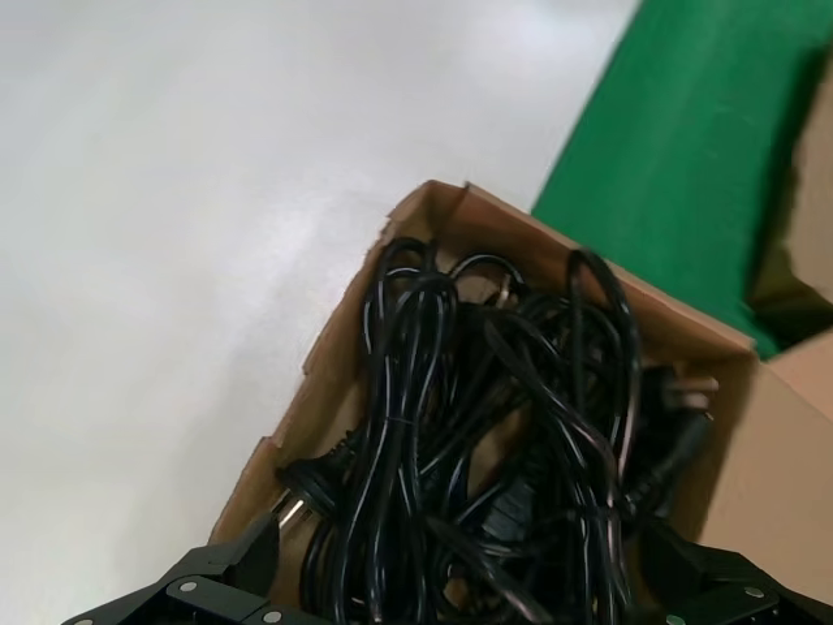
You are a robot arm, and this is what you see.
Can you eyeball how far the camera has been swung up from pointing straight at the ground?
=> 16°
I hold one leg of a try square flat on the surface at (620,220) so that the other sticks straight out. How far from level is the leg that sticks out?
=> 88°
